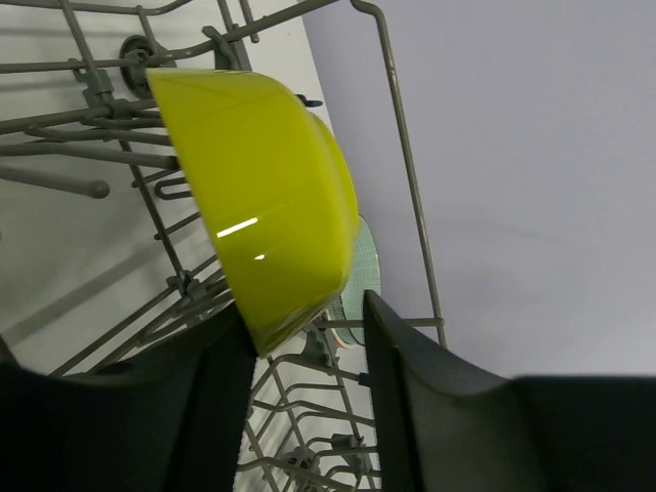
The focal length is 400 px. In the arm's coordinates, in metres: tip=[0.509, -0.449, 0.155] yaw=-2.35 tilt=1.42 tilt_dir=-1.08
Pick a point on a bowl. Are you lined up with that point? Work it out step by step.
Bowl: pixel (267, 215)
Where the gripper would land if lowered vertically: (90, 320)
Error right in the picture ≈ -0.047 m (as if seen from straight overhead; perspective puts the point's pixel right of the landing spot)
Error up in the picture ≈ 0.011 m
Picture right, in the arm's axes = (cos(yaw), sin(yaw)) = (cos(-2.35), sin(-2.35)) = (-0.703, -0.711)
Picture up, in the arm's axes = (-sin(yaw), cos(yaw)) = (0.711, -0.703)
Move = error right · picture right + error up · picture up = -0.047 · (-0.703, -0.711) + 0.011 · (0.711, -0.703) = (0.041, 0.026) m
Target = tip + move = (0.509, -0.449) + (0.041, 0.026) = (0.550, -0.423) m
Length of the move = √(0.041² + 0.026²) = 0.049 m
Lined up (within 0.02 m)? 0.049 ≥ 0.02, so no
